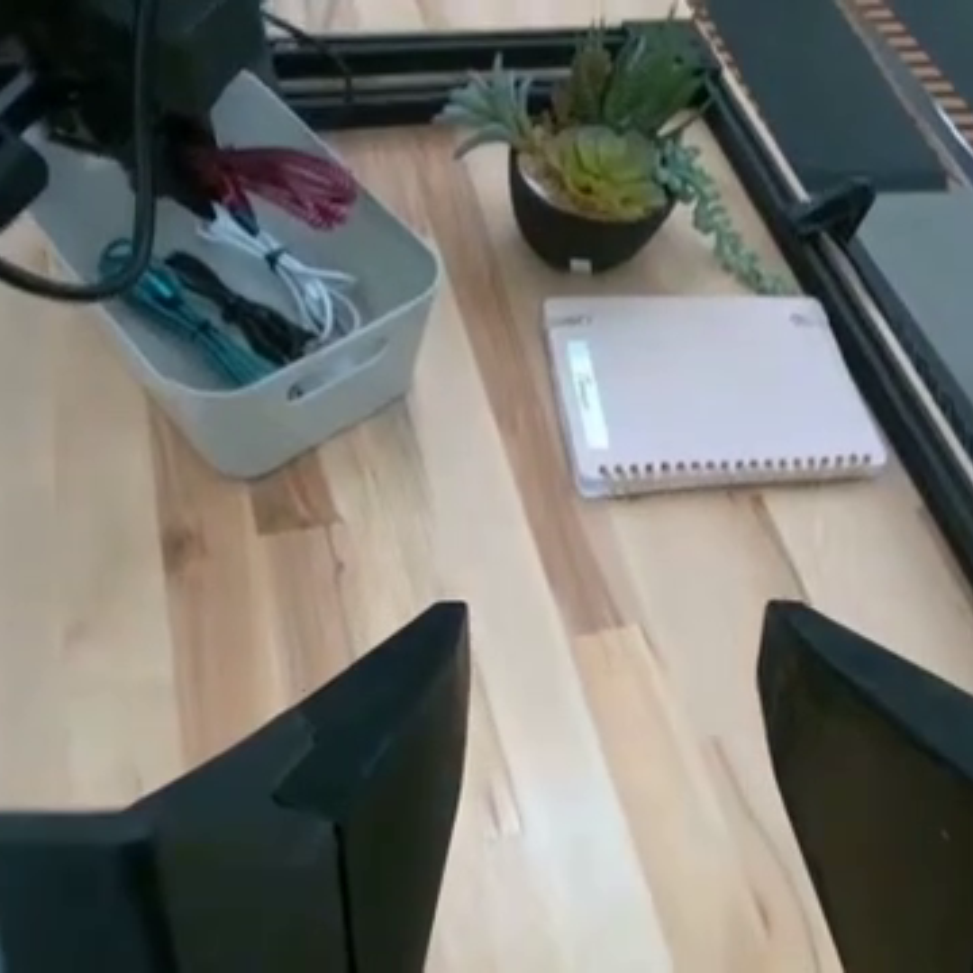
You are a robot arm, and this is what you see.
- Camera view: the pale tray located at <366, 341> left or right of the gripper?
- left
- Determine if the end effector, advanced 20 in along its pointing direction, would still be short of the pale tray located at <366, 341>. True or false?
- false
